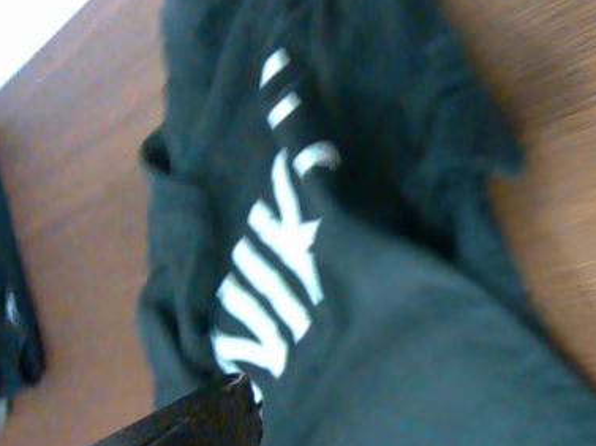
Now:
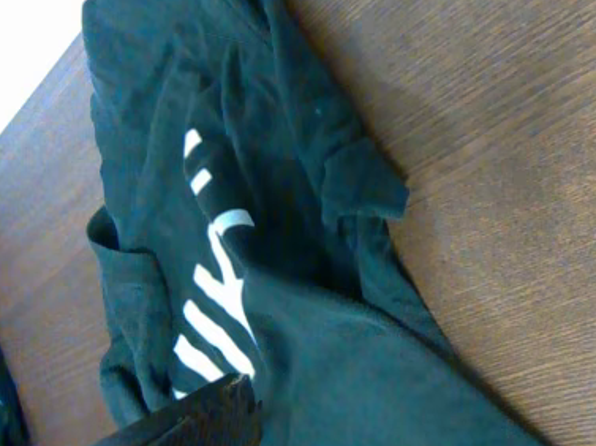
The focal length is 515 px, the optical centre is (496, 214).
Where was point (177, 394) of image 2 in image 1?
[214, 340]
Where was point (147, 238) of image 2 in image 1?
[205, 168]
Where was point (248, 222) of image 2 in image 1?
[336, 157]
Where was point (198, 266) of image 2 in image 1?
[256, 205]
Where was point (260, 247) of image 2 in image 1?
[347, 187]
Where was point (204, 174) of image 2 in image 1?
[291, 100]
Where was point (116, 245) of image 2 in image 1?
[169, 171]
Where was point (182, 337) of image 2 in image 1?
[228, 280]
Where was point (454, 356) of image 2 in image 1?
[548, 337]
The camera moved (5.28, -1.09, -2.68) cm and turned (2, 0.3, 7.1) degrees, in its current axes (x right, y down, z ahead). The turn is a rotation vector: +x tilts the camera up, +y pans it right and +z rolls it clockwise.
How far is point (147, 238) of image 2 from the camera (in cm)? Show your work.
In image 1: (205, 168)
Lens distortion: small
With the camera's turn undone = (205, 168) rotated by (-2, -0.3, -7.1) degrees = (199, 222)
Disparity in x = 199 - 147 = 52 px
Pixels from centre = 199 - 496 = -297 px
Depth = (focal length × move right - pixels from centre × move ahead) / disparity = (515 × 5.28 - (-297) × (-2.68)) / 52 = (2719.2 - 795.96) / 52 = 1923.24 / 52 = 37.0 cm
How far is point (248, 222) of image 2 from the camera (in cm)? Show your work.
In image 1: (336, 157)
Lens distortion: small
With the camera's turn undone = (336, 157) rotated by (-2, -0.3, -7.1) degrees = (329, 195)
Disparity in x = 329 - 248 = 81 px
Pixels from centre = 329 - 496 = -167 px
Depth = (focal length × move right - pixels from centre × move ahead) / disparity = (515 × 5.28 - (-167) × (-2.68)) / 81 = (2719.2 - 447.56) / 81 = 2271.64 / 81 = 28.0 cm
